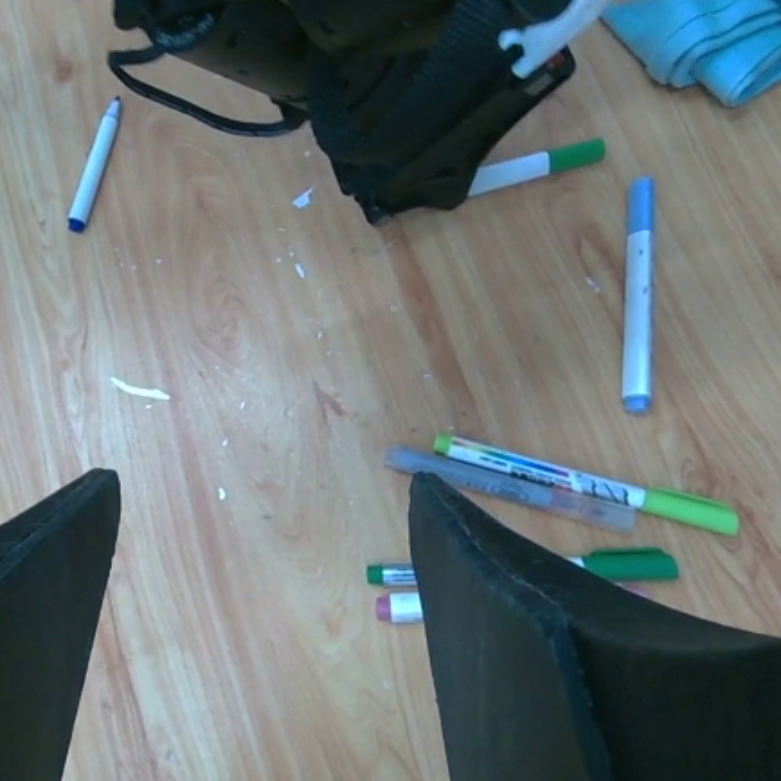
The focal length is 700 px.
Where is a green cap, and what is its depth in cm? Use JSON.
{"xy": [690, 510], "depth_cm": 32.2}
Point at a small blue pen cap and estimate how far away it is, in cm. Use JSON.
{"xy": [643, 191], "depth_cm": 35.8}
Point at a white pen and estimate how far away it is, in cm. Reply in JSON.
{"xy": [99, 155], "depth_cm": 40.0}
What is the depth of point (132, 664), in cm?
34.3
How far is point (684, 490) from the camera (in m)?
0.33
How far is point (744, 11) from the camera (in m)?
0.35
